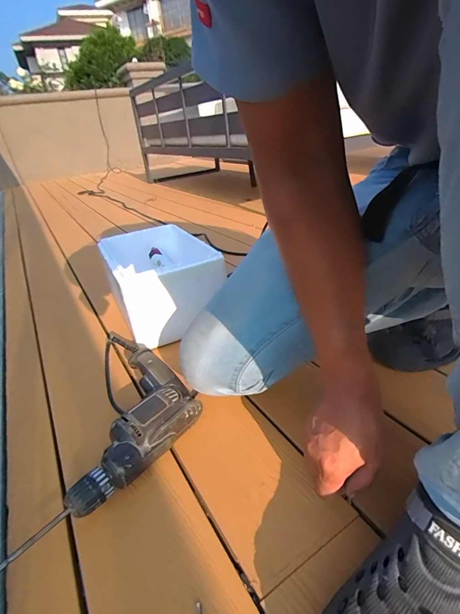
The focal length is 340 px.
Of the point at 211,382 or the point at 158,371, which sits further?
the point at 158,371

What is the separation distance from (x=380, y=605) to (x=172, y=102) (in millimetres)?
2450

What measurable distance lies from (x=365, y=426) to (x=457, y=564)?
12.3cm

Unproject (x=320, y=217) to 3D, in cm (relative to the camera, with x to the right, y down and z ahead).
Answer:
(8.8, -8.7, 32.7)

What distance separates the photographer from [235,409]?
0.54 meters

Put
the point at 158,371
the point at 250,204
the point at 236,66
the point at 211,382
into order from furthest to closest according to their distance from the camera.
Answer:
the point at 250,204 → the point at 158,371 → the point at 211,382 → the point at 236,66

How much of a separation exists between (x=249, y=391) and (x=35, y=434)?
353 mm

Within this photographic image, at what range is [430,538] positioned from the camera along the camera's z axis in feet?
0.87

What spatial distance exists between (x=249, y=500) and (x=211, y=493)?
0.05 m

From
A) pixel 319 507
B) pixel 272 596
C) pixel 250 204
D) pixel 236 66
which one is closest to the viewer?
pixel 236 66

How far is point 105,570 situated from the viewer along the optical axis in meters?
0.36

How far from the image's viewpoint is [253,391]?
1.566 ft

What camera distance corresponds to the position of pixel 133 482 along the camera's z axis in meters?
0.43

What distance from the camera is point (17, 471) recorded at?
470 mm

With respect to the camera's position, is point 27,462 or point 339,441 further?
point 27,462

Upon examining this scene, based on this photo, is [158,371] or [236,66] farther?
[158,371]

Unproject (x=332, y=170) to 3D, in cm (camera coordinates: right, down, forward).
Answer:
(9.8, -12.9, 31.9)

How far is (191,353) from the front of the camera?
47.0 cm

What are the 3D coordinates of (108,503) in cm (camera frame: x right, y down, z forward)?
(-14.8, 23.8, 40.8)

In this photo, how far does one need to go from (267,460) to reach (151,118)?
2680mm

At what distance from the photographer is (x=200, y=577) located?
35.2cm

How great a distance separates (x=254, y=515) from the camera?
1.305 feet

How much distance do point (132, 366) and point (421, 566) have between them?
1.553 feet
